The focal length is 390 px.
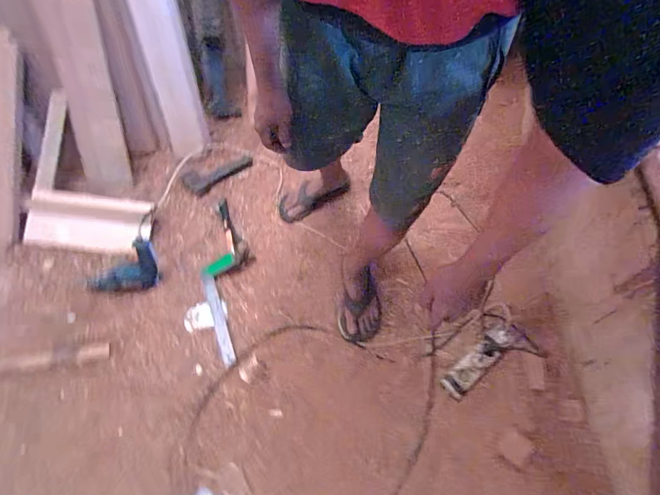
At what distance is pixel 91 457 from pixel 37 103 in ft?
4.01

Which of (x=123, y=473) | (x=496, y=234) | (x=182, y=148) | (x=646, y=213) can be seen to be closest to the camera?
(x=646, y=213)

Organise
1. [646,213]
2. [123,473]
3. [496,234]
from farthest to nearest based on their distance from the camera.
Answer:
[496,234] → [123,473] → [646,213]

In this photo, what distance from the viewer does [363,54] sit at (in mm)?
610

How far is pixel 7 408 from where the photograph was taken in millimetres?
1101

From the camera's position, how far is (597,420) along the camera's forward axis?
1.00 m

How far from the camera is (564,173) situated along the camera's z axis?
125.0 centimetres

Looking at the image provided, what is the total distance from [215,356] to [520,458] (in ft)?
2.84

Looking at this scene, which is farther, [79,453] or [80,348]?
[80,348]

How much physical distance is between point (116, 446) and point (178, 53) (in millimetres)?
1209

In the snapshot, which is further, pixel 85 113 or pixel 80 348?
pixel 85 113

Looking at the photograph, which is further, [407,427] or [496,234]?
[496,234]

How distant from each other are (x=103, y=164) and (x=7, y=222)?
15.66 inches

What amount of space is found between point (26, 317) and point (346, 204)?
1108mm

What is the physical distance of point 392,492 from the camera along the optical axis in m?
0.99

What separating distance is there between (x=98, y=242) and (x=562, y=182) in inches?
62.24

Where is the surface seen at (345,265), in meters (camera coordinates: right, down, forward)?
(0.052, 0.057, 1.285)

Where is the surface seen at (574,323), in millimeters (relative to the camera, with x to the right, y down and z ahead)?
(693, 217, 1116)

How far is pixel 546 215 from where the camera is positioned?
1.27m

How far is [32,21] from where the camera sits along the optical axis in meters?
1.34

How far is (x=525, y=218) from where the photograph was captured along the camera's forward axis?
1326 mm

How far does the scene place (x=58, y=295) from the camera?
4.215ft

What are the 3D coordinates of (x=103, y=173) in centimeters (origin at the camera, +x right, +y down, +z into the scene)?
(-84.4, -27.7, 146.7)
